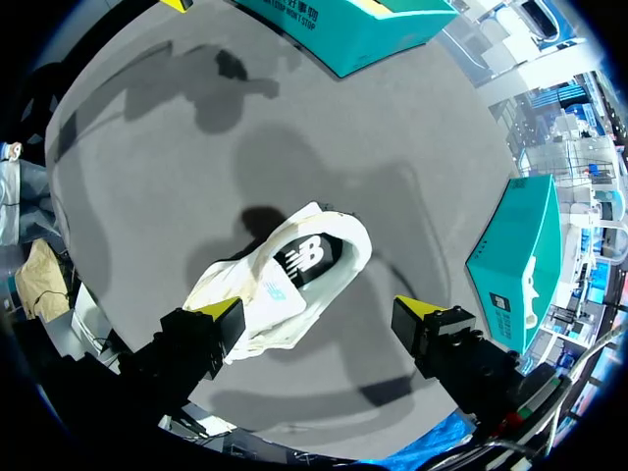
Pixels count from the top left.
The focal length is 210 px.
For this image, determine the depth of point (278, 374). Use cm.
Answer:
approximately 27.8 centimetres
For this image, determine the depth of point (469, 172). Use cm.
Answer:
approximately 32.8 centimetres
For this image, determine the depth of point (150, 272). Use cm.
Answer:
approximately 23.4 centimetres
